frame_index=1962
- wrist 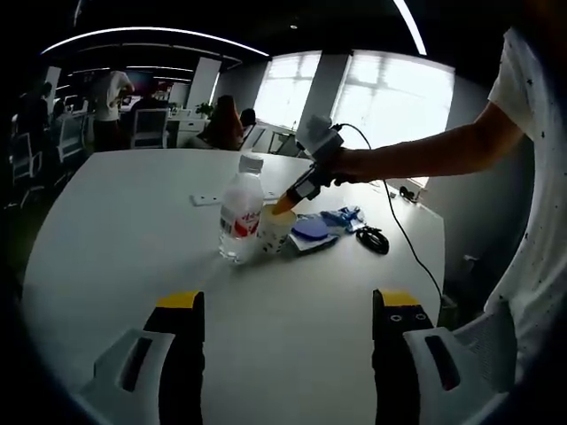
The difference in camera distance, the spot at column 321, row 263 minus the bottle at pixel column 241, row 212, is 11.6 centimeters.
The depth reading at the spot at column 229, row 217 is 25.8 centimeters.
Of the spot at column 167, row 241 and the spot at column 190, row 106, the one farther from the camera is the spot at column 190, row 106.
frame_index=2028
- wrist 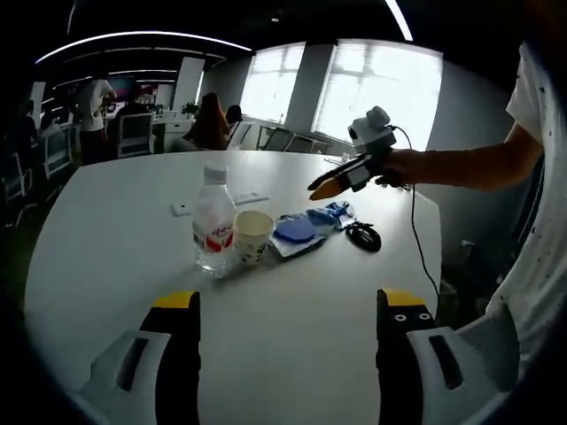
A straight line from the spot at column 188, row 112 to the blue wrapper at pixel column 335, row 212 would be 354.7 centimeters long.
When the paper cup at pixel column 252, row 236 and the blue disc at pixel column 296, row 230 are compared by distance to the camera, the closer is the paper cup.
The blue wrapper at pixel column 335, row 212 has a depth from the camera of 54.1 centimeters.
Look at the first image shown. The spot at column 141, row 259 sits 22.5 centimeters from the camera.
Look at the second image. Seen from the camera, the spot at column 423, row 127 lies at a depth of 168.5 centimeters.
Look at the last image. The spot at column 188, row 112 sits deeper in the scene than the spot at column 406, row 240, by 223.2 centimeters.
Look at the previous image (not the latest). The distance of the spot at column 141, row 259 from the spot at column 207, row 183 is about 36.3 centimeters.
